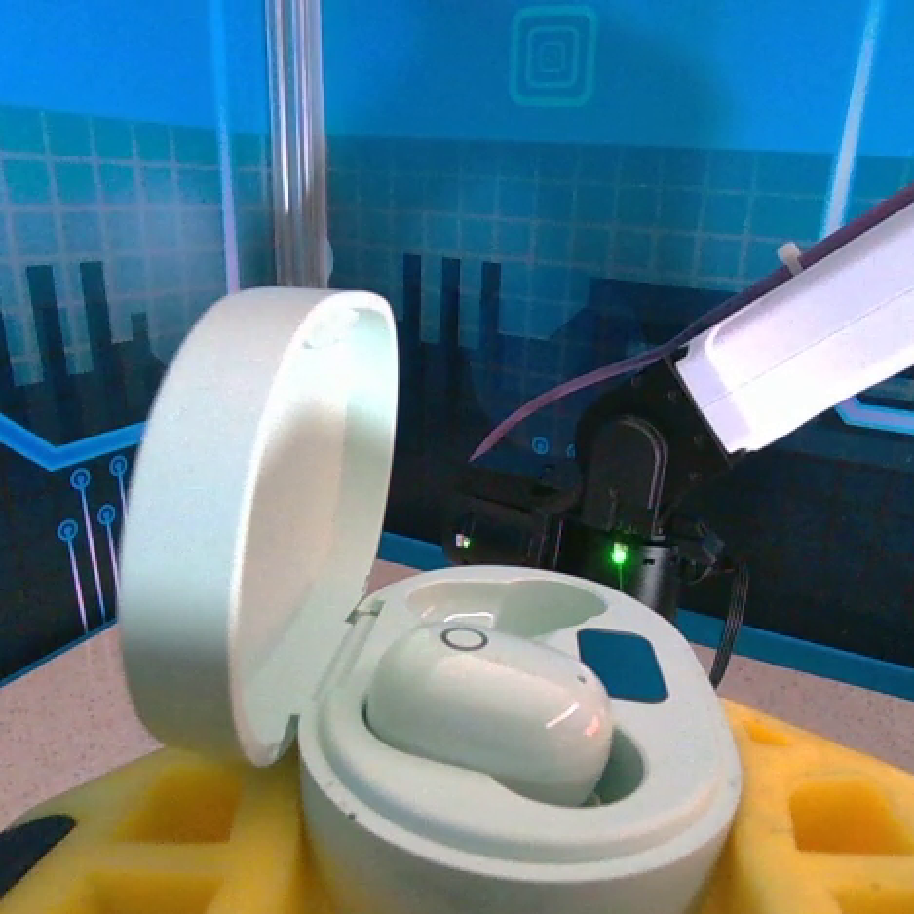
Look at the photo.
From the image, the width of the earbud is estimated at 1.3 centimetres.
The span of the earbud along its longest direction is 2.3 centimetres.
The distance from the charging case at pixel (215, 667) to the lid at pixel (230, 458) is 1.6 centimetres.
